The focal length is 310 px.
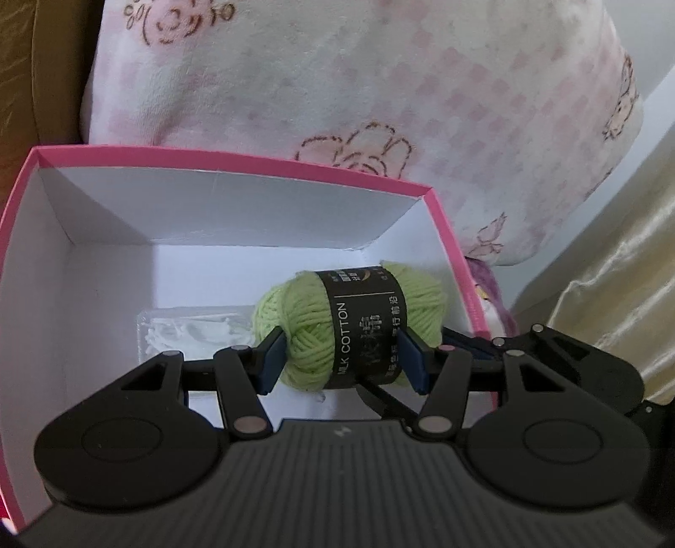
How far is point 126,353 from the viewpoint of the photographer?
17.7 centimetres

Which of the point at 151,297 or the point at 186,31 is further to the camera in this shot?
the point at 151,297

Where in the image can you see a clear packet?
(190, 332)

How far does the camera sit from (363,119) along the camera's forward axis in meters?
0.191

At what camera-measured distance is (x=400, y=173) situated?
0.244m

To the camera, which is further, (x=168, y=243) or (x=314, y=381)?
(x=168, y=243)

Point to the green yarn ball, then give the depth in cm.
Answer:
(350, 324), 14.1 cm

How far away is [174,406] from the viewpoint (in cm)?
6.1

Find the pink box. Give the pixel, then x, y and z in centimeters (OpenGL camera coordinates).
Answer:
(236,166), at (-6.0, 5.4, -17.0)

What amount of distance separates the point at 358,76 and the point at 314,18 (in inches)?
1.88

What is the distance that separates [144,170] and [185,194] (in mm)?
34

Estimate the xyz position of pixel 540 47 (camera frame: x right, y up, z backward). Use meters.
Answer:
(0.148, 0.158, -0.158)

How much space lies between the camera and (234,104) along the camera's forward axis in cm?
15.2

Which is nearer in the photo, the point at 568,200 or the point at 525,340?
the point at 525,340

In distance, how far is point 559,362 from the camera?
0.136 m

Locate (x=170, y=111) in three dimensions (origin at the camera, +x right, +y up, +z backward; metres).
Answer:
(-0.092, 0.080, -0.138)

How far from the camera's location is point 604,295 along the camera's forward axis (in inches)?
17.62

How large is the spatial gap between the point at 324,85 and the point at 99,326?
22.1 centimetres

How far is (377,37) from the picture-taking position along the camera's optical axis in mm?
142

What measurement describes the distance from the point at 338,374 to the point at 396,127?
16.6 centimetres
